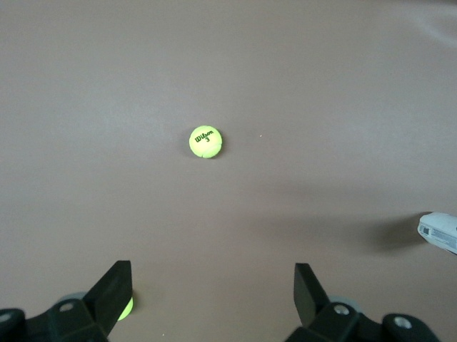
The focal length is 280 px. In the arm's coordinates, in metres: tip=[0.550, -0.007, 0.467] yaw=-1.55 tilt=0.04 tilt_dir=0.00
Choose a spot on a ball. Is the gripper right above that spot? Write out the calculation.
Ball: pixel (205, 140)
Spot straight below the gripper: (226, 191)
Error right in the image ≈ -0.040 m
Error up in the image ≈ 0.113 m
Image right, in the arm's axes = (cos(yaw), sin(yaw)) = (cos(-1.55), sin(-1.55)) = (0.021, -1.000)
Image up, in the arm's axes = (-sin(yaw), cos(yaw)) = (1.000, 0.021)
Move = error right · image right + error up · image up = -0.040 · (0.021, -1.000) + 0.113 · (1.000, 0.021) = (0.112, 0.042) m
New position = tip + move = (0.550, -0.007) + (0.112, 0.042) = (0.662, 0.035) m
Length of the move = √(0.112² + 0.042²) = 0.120 m
Lined up (within 0.02 m)? 0.120 ≥ 0.02, so no
